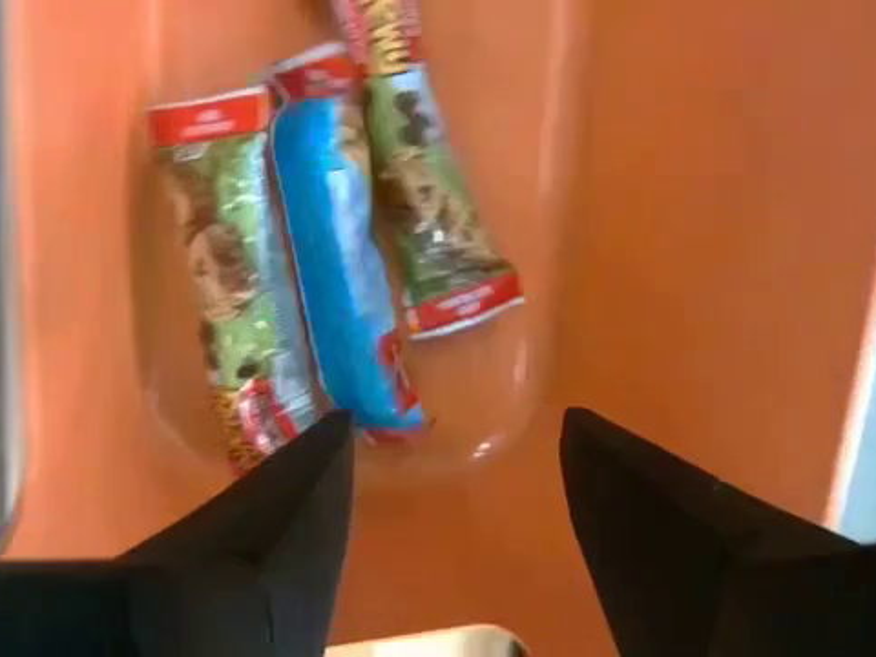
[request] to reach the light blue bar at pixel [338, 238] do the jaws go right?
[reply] No.
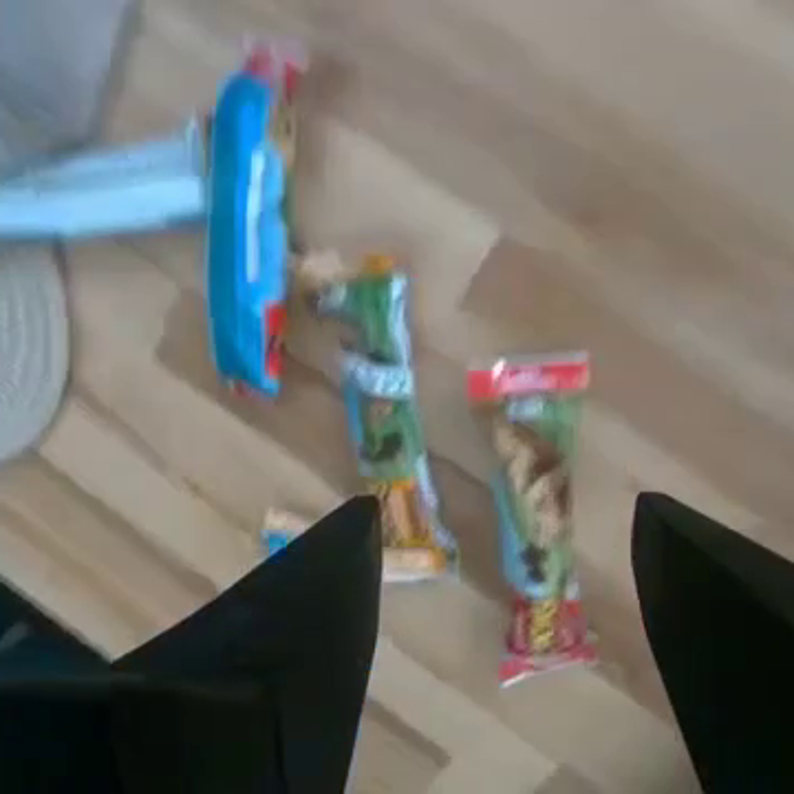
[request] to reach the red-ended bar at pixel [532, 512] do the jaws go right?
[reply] Yes.
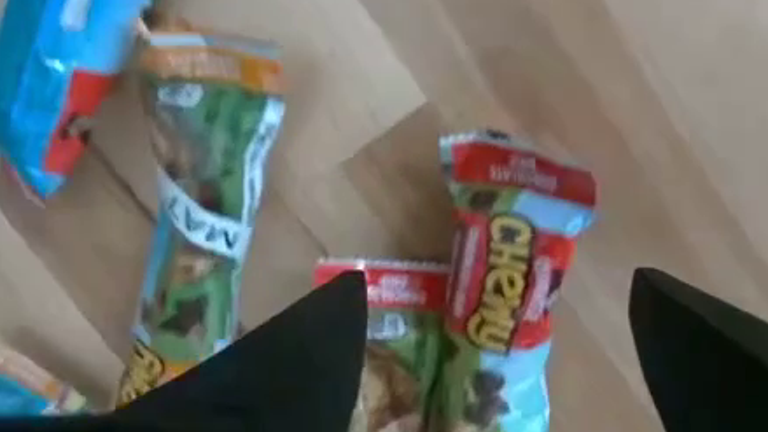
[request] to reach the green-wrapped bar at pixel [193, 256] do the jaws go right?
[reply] No.
